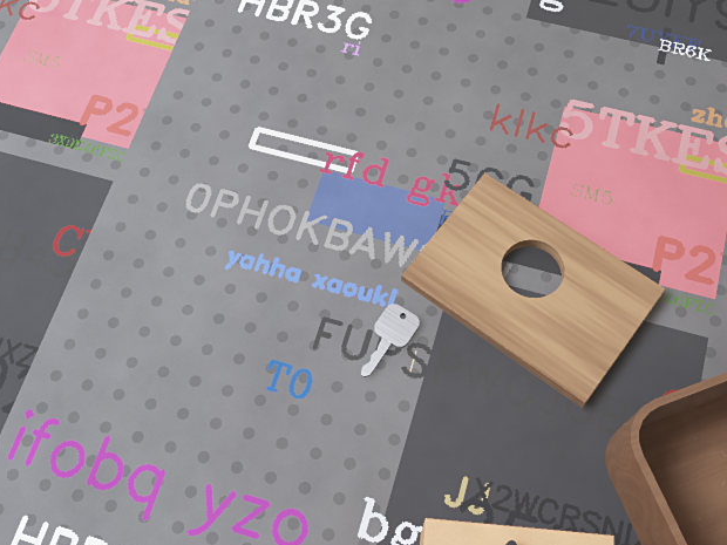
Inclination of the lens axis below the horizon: 68°
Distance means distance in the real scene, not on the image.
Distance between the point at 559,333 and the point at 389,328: 10 cm
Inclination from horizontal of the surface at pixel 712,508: 0°
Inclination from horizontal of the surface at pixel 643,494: 90°
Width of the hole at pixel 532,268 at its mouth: 4 cm
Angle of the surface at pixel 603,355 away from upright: 90°
